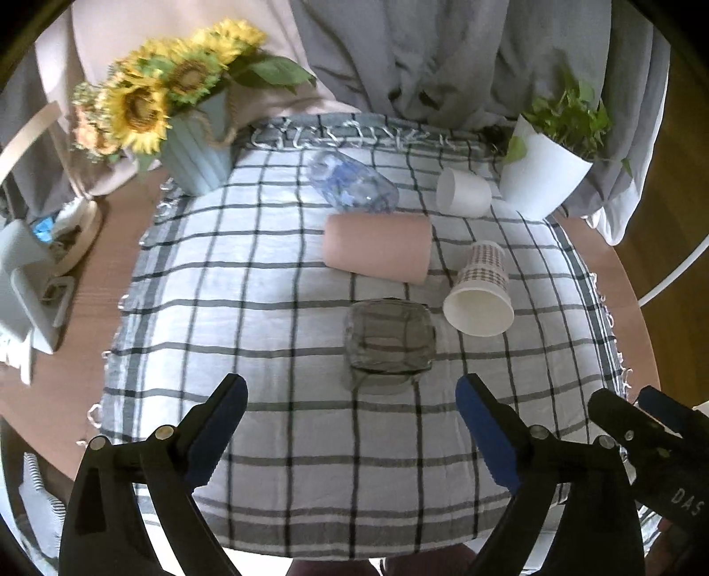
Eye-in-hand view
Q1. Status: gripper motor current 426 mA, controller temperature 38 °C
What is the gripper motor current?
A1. The gripper motor current is 426 mA.

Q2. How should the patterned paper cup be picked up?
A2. Grip it gently around its sides so that it doesn't get crushed.

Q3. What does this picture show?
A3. A gripper reaches over a table with a checked cloth, where several cups and glasses lie near potted flowers and a leafy plant.

Q4. i need the depth for the white planter at (539, 177)
(in cm) No need to be exact.
A4. 31

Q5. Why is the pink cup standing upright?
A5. It isn't; it's lying on its side.

